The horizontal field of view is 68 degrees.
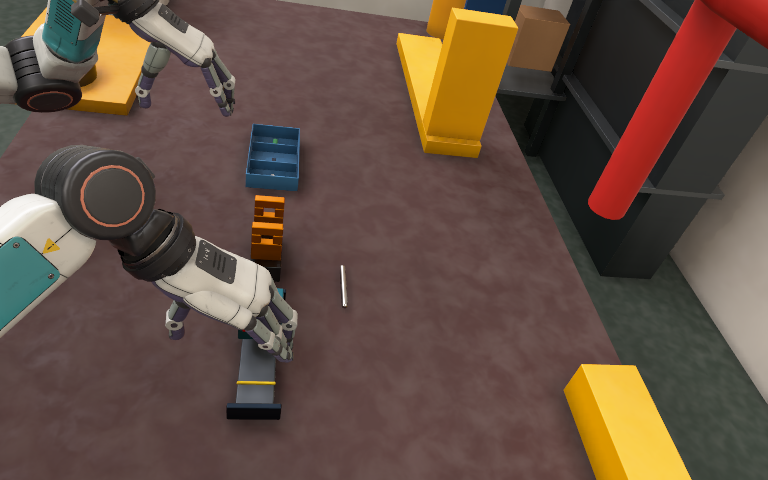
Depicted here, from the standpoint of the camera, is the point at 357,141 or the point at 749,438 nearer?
the point at 357,141

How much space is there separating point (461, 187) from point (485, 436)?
585 millimetres

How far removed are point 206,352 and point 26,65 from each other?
0.524m

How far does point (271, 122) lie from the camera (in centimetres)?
129.1

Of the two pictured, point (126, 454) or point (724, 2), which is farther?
point (126, 454)

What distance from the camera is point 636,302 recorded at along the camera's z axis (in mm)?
2347

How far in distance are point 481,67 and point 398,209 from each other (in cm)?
35.3

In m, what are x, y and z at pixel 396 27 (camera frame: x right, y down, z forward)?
(0.040, -0.679, 1.825)

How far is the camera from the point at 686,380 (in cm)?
208.3

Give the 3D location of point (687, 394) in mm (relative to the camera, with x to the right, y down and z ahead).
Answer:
(1081, 550, 2035)

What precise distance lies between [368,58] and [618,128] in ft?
4.137

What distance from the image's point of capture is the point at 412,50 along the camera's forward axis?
1632mm

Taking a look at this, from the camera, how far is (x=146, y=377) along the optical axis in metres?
0.776

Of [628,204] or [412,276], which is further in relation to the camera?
[412,276]

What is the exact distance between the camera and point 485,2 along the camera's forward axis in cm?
326.3

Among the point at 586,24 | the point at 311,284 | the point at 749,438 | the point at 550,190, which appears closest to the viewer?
the point at 311,284

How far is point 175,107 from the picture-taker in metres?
1.267

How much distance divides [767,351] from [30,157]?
2360mm

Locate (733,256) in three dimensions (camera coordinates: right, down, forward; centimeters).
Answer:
(138.5, 6.5, 226.4)

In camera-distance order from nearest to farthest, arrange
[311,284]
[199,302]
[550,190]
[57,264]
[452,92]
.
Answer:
1. [57,264]
2. [199,302]
3. [311,284]
4. [452,92]
5. [550,190]

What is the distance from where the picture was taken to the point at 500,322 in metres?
0.966

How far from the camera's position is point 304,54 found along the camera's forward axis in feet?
5.149

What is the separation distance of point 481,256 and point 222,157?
1.828 ft
